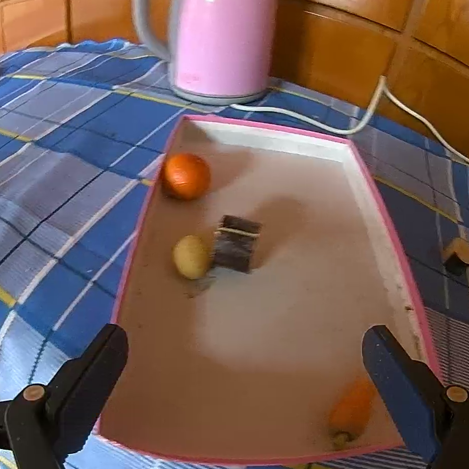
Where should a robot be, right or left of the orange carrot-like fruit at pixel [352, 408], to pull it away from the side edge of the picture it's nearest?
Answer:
left
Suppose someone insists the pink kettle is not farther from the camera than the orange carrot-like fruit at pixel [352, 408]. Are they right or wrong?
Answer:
wrong
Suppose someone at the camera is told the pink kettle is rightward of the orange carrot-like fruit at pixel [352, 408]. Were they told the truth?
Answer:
no
